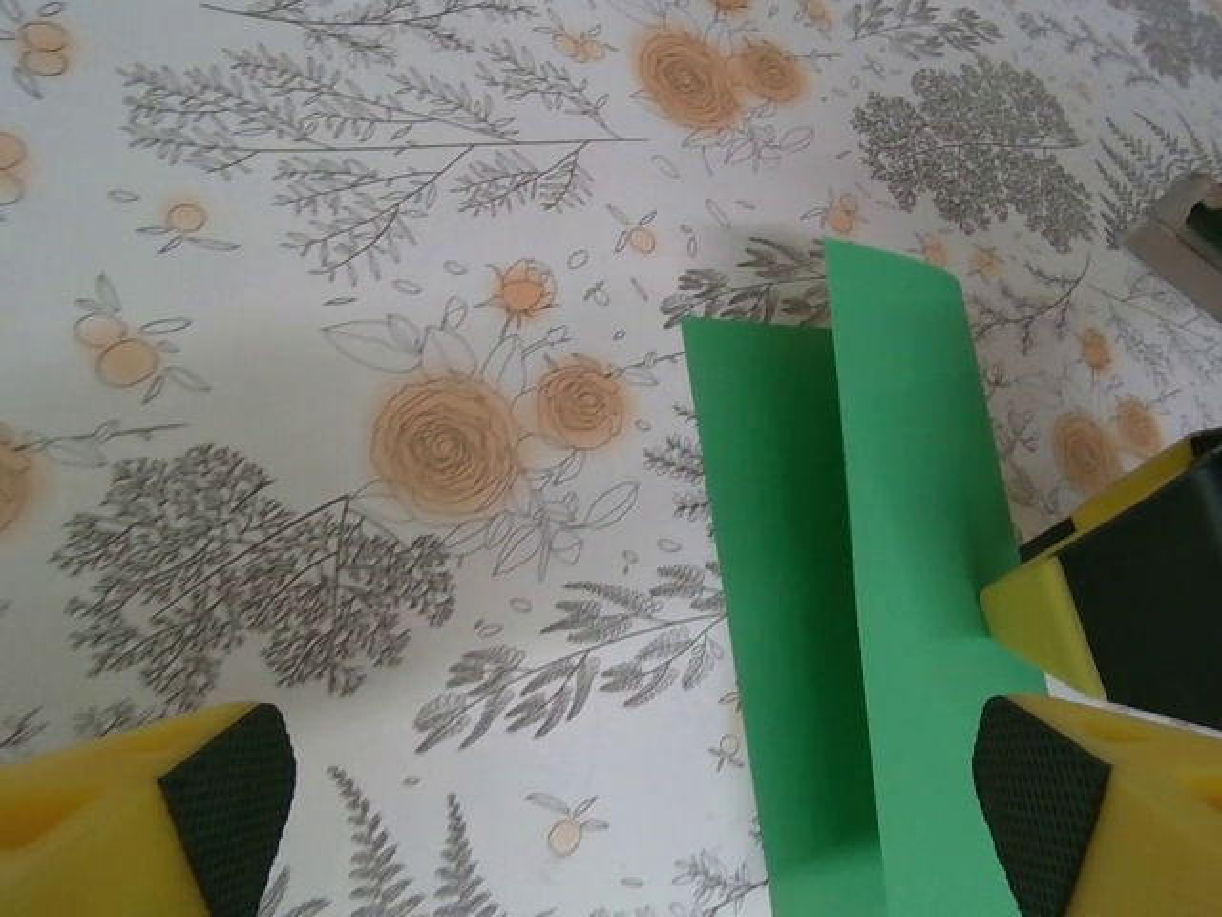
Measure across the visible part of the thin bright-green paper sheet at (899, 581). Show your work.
Real span ≈ 8.9 cm
Endpoints: (728, 608), (1013, 564)
Apparent span = √((1013 - 728)² + (608 - 564)²) = 288 px
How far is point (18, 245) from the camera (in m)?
0.174
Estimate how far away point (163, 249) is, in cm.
18.7
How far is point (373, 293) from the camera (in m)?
0.205
